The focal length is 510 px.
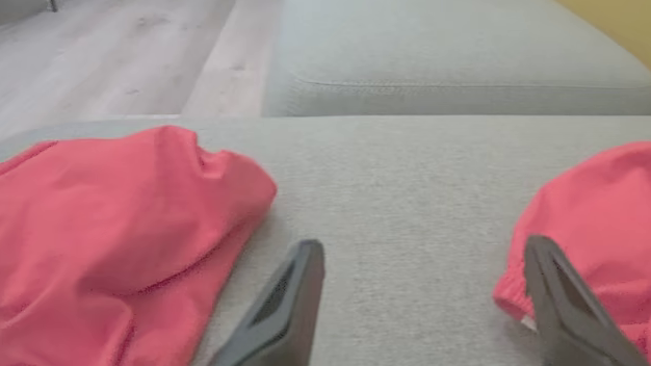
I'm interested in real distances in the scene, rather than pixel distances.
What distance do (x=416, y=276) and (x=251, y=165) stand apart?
10.6cm

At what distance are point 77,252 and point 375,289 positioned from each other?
134 mm

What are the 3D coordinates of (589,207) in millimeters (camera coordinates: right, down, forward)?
(155, 14, 279)

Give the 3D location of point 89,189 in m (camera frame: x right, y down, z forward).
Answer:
(-0.107, 0.004, 0.256)

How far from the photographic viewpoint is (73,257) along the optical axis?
0.224 metres

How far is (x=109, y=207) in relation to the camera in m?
0.244

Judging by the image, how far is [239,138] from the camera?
1.403 ft

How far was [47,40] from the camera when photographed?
1837 mm

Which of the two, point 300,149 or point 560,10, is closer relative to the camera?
point 300,149

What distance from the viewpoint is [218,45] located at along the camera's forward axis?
1806 millimetres

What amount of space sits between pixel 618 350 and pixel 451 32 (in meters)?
0.703

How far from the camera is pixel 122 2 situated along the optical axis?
225.2cm

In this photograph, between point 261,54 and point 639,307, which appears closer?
point 639,307

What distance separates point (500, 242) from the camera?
0.934 feet

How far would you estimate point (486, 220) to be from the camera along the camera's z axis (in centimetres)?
30.3

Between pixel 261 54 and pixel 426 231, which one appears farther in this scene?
pixel 261 54

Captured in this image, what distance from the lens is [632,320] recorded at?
204mm

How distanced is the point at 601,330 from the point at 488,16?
2.552ft

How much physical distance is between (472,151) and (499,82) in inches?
11.22

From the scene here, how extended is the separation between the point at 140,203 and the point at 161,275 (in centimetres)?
3.4

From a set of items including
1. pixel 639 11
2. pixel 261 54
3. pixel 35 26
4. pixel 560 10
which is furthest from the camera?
pixel 35 26

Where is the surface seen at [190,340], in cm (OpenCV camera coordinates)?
(-5.8, 7.0, 23.4)

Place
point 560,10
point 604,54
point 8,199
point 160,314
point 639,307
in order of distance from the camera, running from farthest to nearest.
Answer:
1. point 560,10
2. point 604,54
3. point 8,199
4. point 160,314
5. point 639,307
